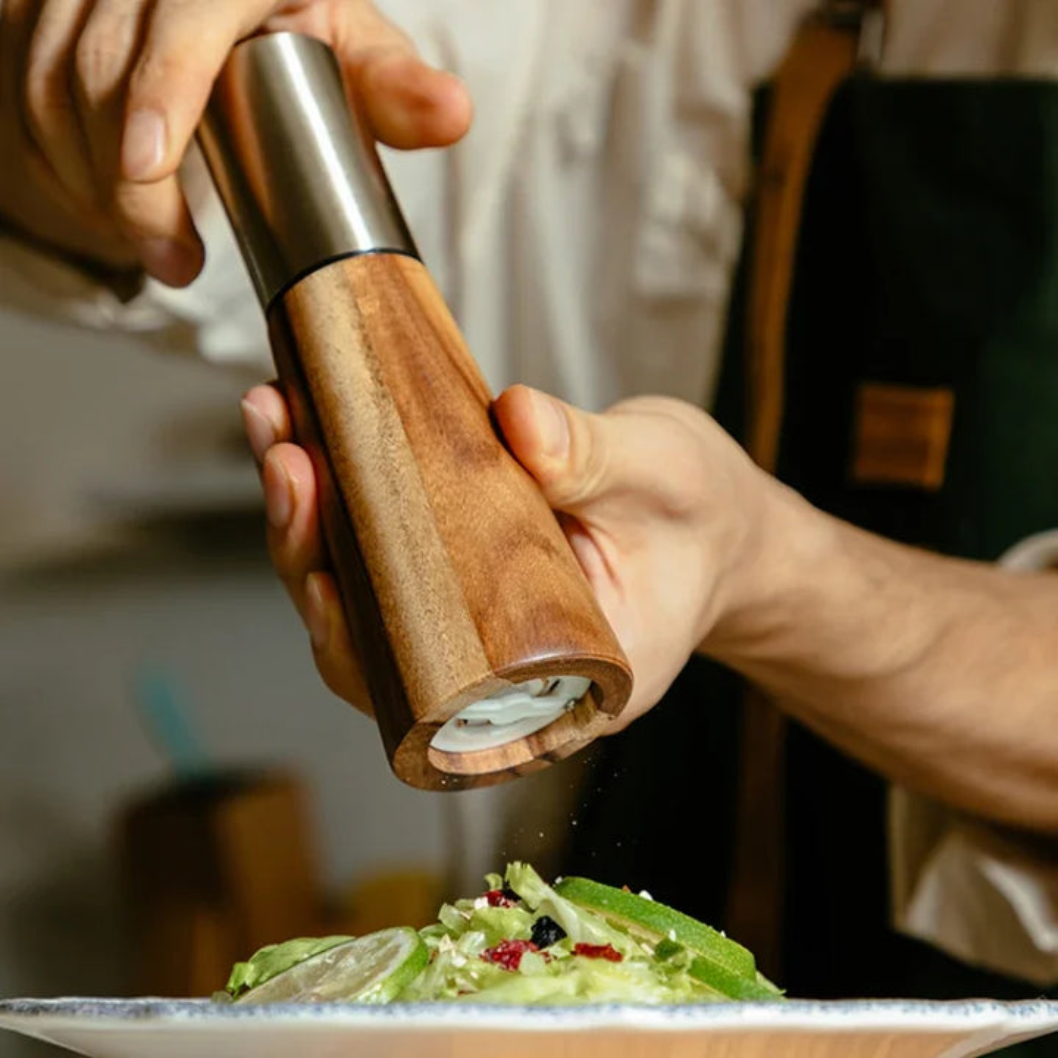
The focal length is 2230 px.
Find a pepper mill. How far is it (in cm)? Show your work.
Location: (404, 445)
Edges: (252, 40), (528, 769)
Size in the image = √((528 - 252)² + (769 - 40)²) = 779 px
True size ≈ 19.1 cm
Distance = focal length × true size / size in the image = 2230 × 19.1 / 779 = 54.7 cm
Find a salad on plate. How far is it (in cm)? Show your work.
Location: (515, 955)
Edges: (232, 969), (748, 951)
Size in the image = √((748 - 232)² + (969 - 951)²) = 516 px
True size ≈ 12.3 cm
Distance = focal length × true size / size in the image = 2230 × 12.3 / 516 = 53.2 cm
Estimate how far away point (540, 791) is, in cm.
56.3
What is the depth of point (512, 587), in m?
0.516
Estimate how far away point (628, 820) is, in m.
0.575
